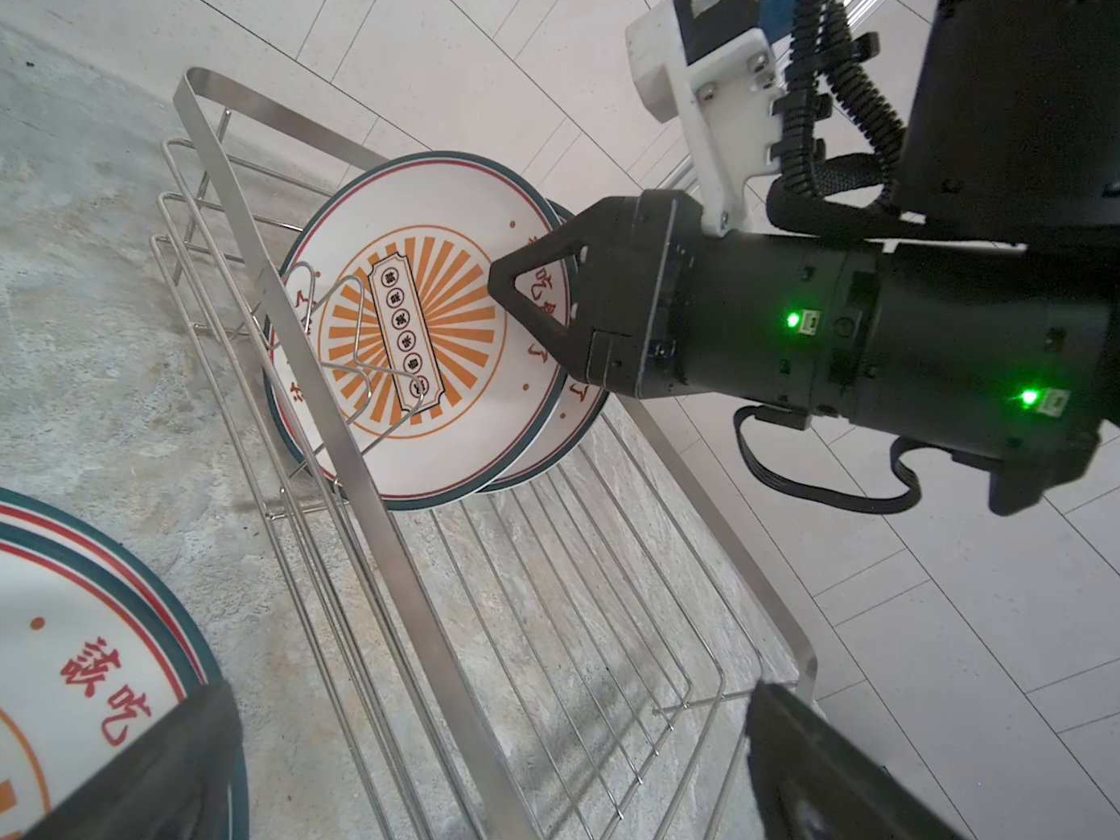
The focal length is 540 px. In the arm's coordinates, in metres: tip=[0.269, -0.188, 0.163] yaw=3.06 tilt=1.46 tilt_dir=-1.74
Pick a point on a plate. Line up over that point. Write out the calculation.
Plate: at (405, 238)
Spot straight below the gripper: below the picture
Offset right in the picture ~ -0.029 m
Offset up in the picture ~ 0.253 m
Picture right, in the arm's axes = (cos(yaw), sin(yaw)) = (cos(3.06), sin(3.06)) = (-0.997, 0.082)
Picture up, in the arm's axes = (-sin(yaw), cos(yaw)) = (-0.082, -0.997)
Move = offset right * picture right + offset up * picture up = -0.029 * (-0.997, 0.082) + 0.253 * (-0.082, -0.997) = (0.008, -0.255) m
Target = tip + move = (0.269, -0.188) + (0.008, -0.255) = (0.277, -0.443) m
Distance to move = sqrt(0.008**2 + (-0.255)**2) = 0.255 m
Lined up before moving (within 0.02 m)? 0.255 >= 0.02, so no
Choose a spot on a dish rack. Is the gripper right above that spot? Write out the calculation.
Dish rack: at (545, 630)
Spot straight below the gripper: below the picture
Offset right in the picture ~ 0.180 m
Offset up in the picture ~ 0.170 m
Picture right, in the arm's axes = (cos(yaw), sin(yaw)) = (cos(3.06), sin(3.06)) = (-0.997, 0.082)
Picture up, in the arm's axes = (-sin(yaw), cos(yaw)) = (-0.082, -0.997)
Move = offset right * picture right + offset up * picture up = 0.180 * (-0.997, 0.082) + 0.170 * (-0.082, -0.997) = (-0.193, -0.155) m
Target = tip + move = (0.269, -0.188) + (-0.193, -0.155) = (0.076, -0.343) m
Distance to move = sqrt((-0.193)**2 + (-0.155)**2) = 0.248 m
Lined up (within 0.02 m)? 0.248 >= 0.02, so no
